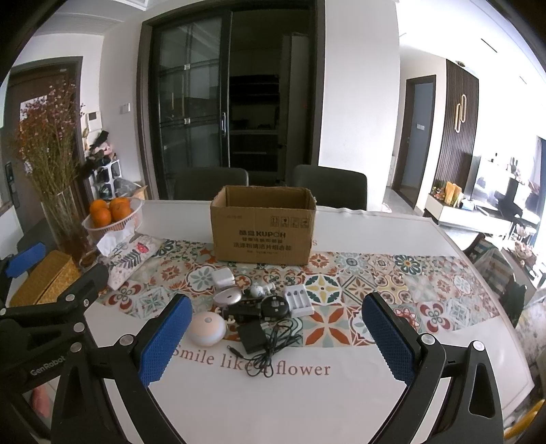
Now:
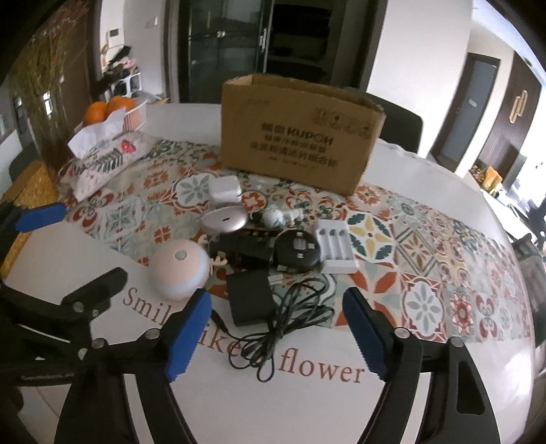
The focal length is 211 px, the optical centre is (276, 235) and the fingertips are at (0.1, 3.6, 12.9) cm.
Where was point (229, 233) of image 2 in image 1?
[232, 304]
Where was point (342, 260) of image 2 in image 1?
[303, 307]
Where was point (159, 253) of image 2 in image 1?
[193, 321]
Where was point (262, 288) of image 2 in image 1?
[258, 330]
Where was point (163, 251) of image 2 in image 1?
[195, 319]
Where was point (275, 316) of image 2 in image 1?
[267, 344]
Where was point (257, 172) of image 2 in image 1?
[241, 261]
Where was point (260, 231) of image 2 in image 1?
[251, 300]
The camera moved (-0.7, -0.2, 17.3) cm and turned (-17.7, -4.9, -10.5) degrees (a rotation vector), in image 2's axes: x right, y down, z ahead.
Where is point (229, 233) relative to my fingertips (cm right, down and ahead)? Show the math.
Match in image 1: (232, 304)
Lens distortion: too large to triangulate
Depth by eye ≈ 24.4 cm
Right of the camera = (x - centre x) * depth / focal length = (229 - 276) * 24.4 / 211 = -5.4 cm
Down from the camera = (y - centre y) * depth / focal length = (233 - 235) * 24.4 / 211 = -0.2 cm
Offset = (right, down, depth) - fingertips = (-5.4, -0.2, 24.4) - (0.1, 3.6, 12.9) = (-5.5, -3.8, 11.5) cm
Between the fingers? no
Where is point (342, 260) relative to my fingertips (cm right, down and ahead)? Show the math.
Match in image 1: (303, 307)
Lens distortion: small
With the camera's turn undone = (303, 307) rotated by (17.7, 4.9, 10.5) degrees = (312, 245)
Shift in x = 312 - 342 = -30 px
Pixels from centre = 312 - 276 = 36 px
Depth = (focal length * move right - pixels from centre * move ahead) / shift = (211 * (-0.7) - 36 * 17.3) / (-30) = (-147.7 - 622.8) / (-30) = -770.5 / (-30) = 25.7 cm
Right of the camera ≈ 8.4 cm
Down from the camera ≈ 3.1 cm
Offset = (right, down, depth) - fingertips = (8.4, 3.1, 25.7) - (0.1, 3.6, 12.9) = (8.3, -0.5, 12.8) cm
Between the fingers? no
